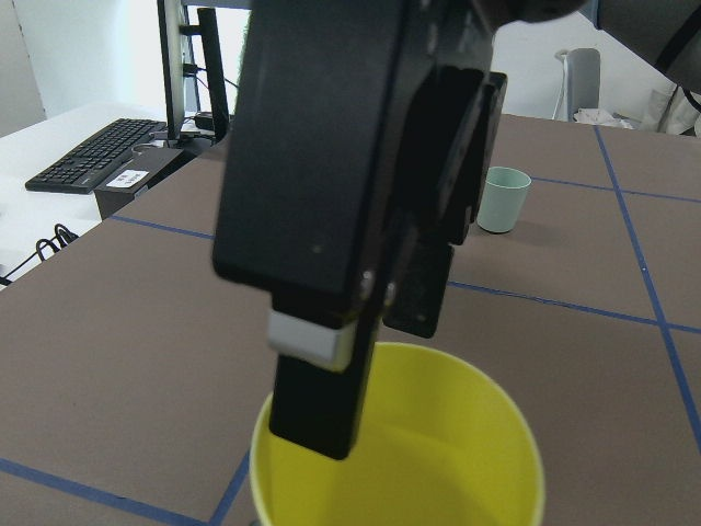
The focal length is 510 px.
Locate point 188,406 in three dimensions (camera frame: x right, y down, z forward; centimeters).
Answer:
(-15.7, 13.7, 49.3)

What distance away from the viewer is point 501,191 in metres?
0.76

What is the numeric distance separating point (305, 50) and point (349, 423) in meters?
0.08

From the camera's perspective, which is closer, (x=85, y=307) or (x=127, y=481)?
(x=127, y=481)

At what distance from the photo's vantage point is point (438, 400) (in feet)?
0.57

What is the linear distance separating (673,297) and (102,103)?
1.63 metres

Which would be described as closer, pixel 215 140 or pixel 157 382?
pixel 157 382

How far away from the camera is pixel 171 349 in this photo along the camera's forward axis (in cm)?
55.8

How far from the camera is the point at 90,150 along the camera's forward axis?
1.24 m

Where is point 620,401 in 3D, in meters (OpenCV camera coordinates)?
(0.275, 0.139, 0.517)

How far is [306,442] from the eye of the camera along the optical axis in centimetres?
12.3

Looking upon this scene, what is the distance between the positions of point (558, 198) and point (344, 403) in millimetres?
886

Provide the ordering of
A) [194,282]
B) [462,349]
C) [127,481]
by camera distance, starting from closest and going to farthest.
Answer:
[127,481]
[462,349]
[194,282]

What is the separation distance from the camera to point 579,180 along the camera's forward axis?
3.213 ft

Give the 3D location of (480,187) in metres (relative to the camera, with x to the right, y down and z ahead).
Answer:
(0.046, -0.027, 0.180)

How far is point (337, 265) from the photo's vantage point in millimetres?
85

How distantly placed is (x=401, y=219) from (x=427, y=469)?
0.11 m

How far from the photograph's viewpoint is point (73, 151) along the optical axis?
4.029 feet

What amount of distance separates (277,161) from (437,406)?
117 mm

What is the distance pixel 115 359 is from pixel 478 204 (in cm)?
47.7

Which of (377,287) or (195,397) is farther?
(195,397)

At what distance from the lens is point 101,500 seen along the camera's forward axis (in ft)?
1.34

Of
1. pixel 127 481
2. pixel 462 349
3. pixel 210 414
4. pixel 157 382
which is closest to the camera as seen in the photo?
pixel 127 481
